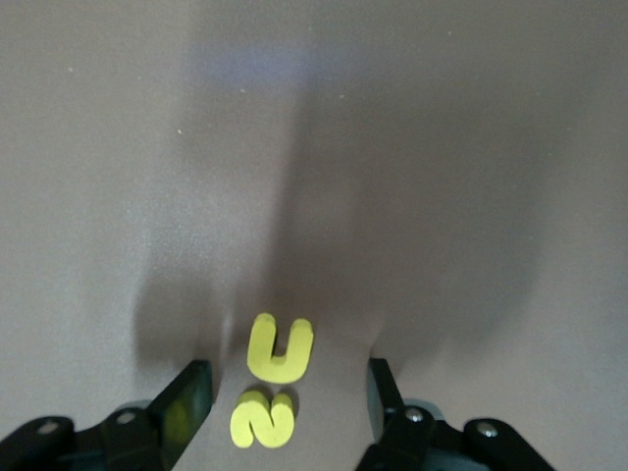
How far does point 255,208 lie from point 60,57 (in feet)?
0.274

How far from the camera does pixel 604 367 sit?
160 millimetres

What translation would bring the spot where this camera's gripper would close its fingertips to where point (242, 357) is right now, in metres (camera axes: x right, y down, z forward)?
(-0.018, -0.012, -0.014)

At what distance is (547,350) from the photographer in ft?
0.516

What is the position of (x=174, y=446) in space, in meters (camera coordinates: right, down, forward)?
(-0.044, 0.065, 0.117)

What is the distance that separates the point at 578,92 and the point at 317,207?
0.107 metres

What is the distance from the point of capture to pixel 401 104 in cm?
13.8

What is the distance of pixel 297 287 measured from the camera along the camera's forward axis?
14.6 centimetres

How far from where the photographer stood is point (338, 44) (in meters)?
0.133

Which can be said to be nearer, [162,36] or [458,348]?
[162,36]

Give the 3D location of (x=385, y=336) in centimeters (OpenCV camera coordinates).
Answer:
(2.7, 4.0, 15.2)

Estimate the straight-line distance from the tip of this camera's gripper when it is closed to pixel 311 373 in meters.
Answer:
0.016

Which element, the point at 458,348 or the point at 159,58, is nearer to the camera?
the point at 159,58

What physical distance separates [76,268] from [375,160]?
0.387ft

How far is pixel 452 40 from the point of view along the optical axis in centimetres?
13.6

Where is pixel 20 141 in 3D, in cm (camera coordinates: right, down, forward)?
(-10.4, -3.3, 13.2)

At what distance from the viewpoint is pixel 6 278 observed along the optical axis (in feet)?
0.456

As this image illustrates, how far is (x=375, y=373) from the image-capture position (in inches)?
5.48

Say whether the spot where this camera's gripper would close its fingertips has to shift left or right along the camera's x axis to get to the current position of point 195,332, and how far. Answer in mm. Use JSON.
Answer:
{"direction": "left", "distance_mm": 36}

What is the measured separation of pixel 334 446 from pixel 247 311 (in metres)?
0.069

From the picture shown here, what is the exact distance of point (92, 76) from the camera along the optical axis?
0.130 metres

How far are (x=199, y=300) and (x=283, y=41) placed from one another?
9.9cm

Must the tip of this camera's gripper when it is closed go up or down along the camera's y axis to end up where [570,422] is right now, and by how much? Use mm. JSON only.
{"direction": "down", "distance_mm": 21}

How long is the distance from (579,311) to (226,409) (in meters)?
0.150
